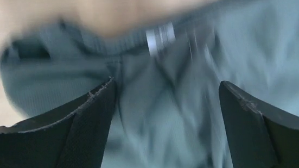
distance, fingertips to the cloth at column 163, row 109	1.1 in
